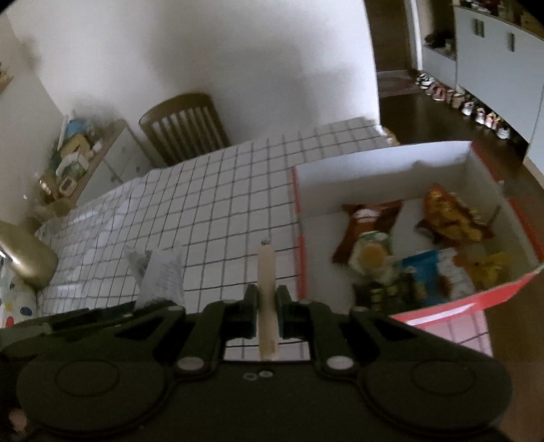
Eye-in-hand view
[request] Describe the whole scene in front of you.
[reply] You are looking down at a table with a white checked cloth, on which an open box holds several colourful packets. A slatted wooden chair stands on the far side of the table, and a cluttered surface is off to the left. In the background there is a white wall, with white cabinets and several shoes on the right.
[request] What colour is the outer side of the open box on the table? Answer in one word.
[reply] Red
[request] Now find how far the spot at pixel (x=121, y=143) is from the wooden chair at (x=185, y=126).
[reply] Looks like 13.5 in.
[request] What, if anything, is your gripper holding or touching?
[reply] Your gripper appears to be holding a thin, pale beige stick-like object upright.
